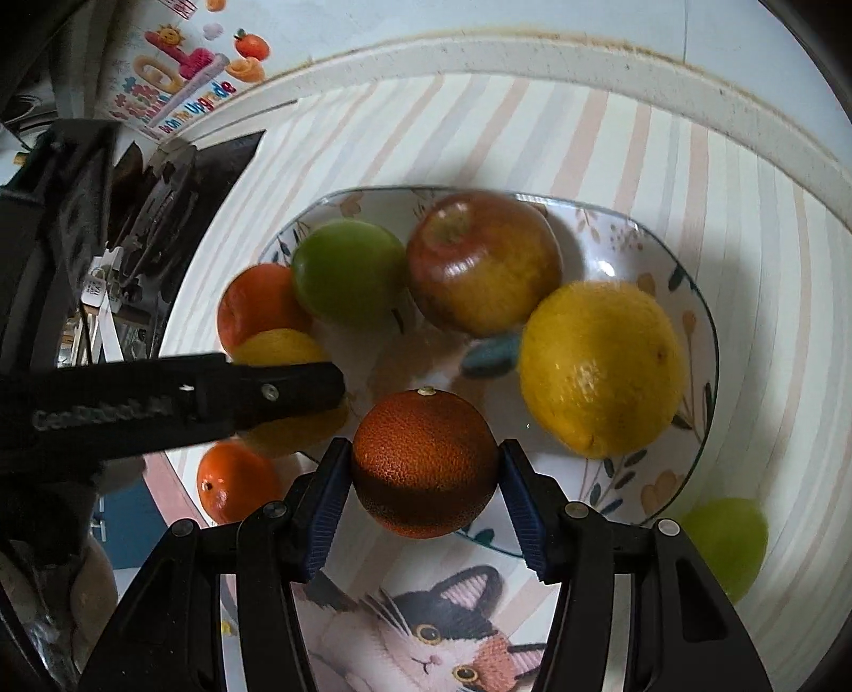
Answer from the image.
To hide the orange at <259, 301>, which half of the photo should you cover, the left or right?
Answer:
left
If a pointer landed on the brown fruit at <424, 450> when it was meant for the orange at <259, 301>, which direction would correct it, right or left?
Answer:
left
